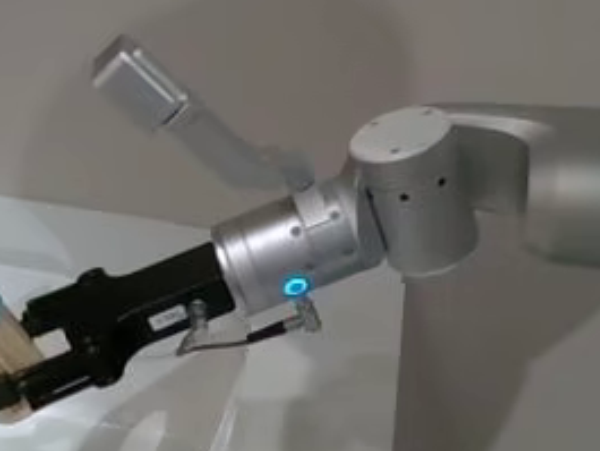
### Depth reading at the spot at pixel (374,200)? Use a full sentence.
In camera coordinates, the spot at pixel (374,200) has a depth of 47.8 centimeters.

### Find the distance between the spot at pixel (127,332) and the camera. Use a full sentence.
In camera coordinates, the spot at pixel (127,332) has a depth of 49.2 centimeters.

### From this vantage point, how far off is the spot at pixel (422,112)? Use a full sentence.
The z-distance from the camera to the spot at pixel (422,112) is 48.6 centimeters.

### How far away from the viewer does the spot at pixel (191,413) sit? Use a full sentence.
Measured from the camera, the spot at pixel (191,413) is 63.9 centimeters away.

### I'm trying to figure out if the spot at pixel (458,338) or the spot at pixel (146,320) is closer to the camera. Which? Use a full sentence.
Comparing the spot at pixel (458,338) and the spot at pixel (146,320), the smaller distance from the camera belongs to the spot at pixel (146,320).

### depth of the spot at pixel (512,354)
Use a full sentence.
In this image, the depth of the spot at pixel (512,354) is roughly 97.9 centimeters.

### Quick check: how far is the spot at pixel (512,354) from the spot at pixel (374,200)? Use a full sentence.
Measured in 3D, the distance from the spot at pixel (512,354) to the spot at pixel (374,200) is 55.9 centimeters.

